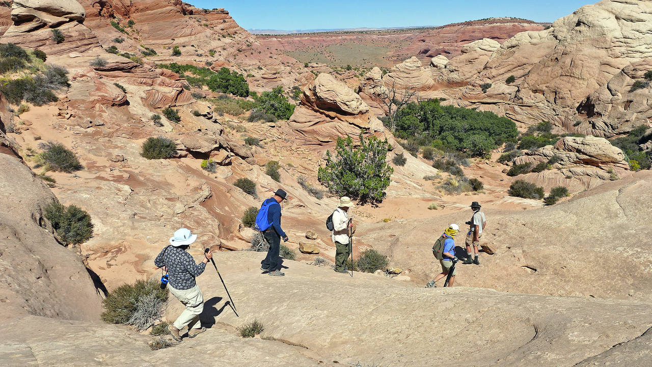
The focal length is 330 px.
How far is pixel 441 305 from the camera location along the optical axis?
4.66 metres

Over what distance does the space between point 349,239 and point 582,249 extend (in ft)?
17.3

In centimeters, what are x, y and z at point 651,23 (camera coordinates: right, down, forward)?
(3299, -1625, 3312)

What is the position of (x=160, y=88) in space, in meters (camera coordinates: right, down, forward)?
(-8.64, -4.92, 17.02)

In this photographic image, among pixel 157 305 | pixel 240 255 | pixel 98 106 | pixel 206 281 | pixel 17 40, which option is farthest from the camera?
pixel 17 40

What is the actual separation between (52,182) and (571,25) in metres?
48.8

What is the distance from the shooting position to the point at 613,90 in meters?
30.3

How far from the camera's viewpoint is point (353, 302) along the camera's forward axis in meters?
5.03

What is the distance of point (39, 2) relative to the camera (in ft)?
57.6

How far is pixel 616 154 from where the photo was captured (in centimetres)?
1825

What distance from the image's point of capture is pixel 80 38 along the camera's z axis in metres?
17.9

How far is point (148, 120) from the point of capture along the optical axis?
46.4 ft

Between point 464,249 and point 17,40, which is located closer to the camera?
point 464,249

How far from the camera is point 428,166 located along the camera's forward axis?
22.6 metres

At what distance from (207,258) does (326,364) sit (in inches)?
84.1

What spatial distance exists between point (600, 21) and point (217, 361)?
153 ft

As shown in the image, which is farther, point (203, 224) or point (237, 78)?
point (237, 78)

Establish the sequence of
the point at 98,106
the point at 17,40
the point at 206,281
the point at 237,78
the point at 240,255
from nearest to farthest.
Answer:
the point at 206,281, the point at 240,255, the point at 98,106, the point at 17,40, the point at 237,78

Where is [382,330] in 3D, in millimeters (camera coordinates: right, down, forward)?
(739, 1930, 4289)

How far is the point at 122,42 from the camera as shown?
38.8 m

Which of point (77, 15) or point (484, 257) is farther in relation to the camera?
point (77, 15)

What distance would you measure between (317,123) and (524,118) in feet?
87.7

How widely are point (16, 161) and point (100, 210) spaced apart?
6.97ft
